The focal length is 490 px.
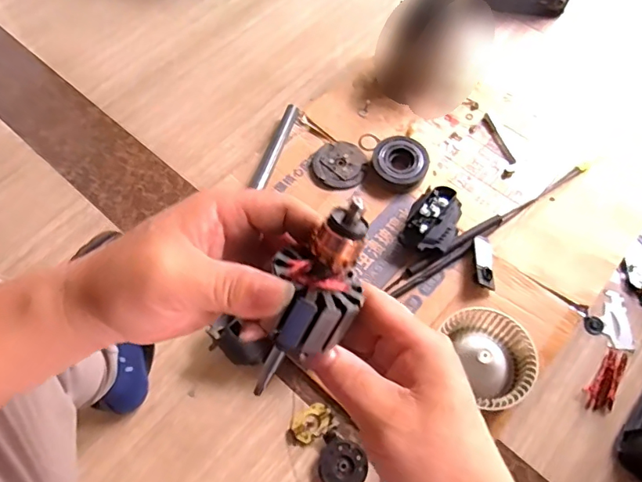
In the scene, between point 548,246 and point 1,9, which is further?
point 1,9

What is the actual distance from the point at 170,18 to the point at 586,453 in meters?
1.22

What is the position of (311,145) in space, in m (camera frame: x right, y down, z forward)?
(-0.018, -0.188, 0.959)

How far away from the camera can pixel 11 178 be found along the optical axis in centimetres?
93.2

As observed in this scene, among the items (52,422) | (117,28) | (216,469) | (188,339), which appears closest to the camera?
(52,422)

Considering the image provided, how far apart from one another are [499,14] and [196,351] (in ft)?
3.24

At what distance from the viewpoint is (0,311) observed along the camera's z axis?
0.24 m

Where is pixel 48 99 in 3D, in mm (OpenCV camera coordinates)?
(-592, -307, 1060)

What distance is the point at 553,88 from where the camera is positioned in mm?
1038

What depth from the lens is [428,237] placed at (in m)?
0.82

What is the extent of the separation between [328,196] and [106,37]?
26.84 inches

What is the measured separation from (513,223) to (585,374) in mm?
275

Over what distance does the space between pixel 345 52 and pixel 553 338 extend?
2.385ft

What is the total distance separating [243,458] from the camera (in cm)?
71.9

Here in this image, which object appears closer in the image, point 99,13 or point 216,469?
point 216,469

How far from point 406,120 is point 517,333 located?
0.48m

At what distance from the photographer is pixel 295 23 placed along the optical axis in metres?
1.16

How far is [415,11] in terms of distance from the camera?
3.094ft

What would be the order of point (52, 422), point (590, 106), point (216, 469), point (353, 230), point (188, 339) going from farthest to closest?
point (590, 106) → point (188, 339) → point (216, 469) → point (52, 422) → point (353, 230)

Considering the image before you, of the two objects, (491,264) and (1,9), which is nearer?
(491,264)

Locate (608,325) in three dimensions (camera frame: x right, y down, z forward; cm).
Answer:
(47.4, 14.0, 80.5)

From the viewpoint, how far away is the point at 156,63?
3.577 feet

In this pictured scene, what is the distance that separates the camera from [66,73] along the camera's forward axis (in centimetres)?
109.3
